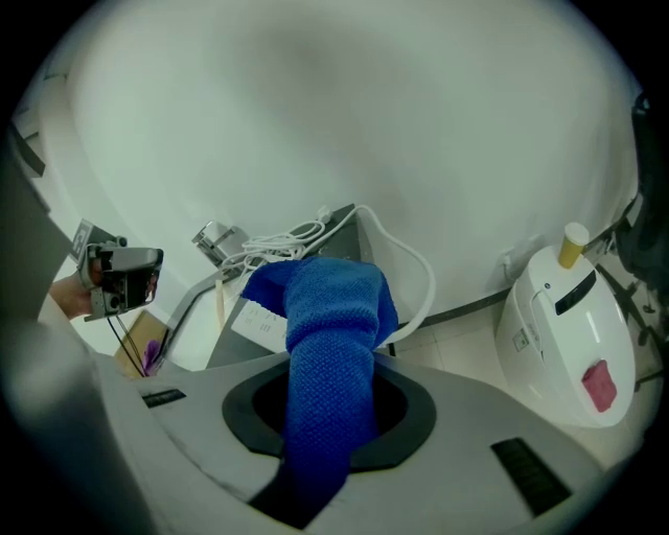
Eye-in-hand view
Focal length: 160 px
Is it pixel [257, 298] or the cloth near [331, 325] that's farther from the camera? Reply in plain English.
Of pixel [257, 298] and the cloth near [331, 325], the camera is farther from pixel [257, 298].
